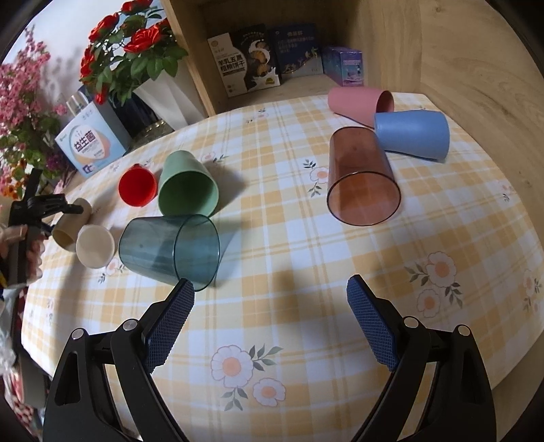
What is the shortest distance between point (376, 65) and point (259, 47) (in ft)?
1.09

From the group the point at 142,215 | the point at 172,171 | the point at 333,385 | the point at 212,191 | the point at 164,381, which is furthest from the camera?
the point at 142,215

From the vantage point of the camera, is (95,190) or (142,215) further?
(95,190)

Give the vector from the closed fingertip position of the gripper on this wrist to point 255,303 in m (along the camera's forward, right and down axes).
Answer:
(0.048, -0.013, 0.033)

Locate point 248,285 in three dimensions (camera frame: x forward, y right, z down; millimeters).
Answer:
(189, -19, 55)

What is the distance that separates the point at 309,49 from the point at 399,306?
0.74 metres

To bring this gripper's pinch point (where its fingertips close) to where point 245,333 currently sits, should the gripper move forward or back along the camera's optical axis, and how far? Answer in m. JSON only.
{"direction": "forward", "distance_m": 0.034}

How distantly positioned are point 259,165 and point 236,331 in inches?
8.43

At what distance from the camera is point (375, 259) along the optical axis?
0.17 m

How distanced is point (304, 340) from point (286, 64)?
2.437ft

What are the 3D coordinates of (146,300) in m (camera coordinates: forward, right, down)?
(0.199, -0.139, 0.086)

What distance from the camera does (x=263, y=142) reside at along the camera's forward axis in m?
0.32

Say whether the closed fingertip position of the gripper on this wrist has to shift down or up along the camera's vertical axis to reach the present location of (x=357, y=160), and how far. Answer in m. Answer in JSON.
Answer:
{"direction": "up", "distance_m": 0.092}

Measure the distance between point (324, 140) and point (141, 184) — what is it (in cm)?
30.2

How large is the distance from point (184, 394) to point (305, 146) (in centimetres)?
34.0

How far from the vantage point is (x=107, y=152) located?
53.7 centimetres

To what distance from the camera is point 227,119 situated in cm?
40.4

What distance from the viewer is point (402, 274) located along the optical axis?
0.16 metres

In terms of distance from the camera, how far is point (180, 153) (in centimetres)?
25.7

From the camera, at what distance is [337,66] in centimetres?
44.4

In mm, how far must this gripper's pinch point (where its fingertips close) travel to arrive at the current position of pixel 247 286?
66

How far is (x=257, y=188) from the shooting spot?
0.26m

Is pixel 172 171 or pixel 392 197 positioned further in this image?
pixel 172 171

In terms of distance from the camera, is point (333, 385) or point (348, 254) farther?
point (348, 254)

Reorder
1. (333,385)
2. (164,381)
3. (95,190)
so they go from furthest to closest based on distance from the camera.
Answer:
(95,190) > (164,381) > (333,385)

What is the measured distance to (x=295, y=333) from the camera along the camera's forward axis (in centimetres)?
15.5

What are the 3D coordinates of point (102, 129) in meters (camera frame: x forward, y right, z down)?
(0.462, -0.534, -0.309)
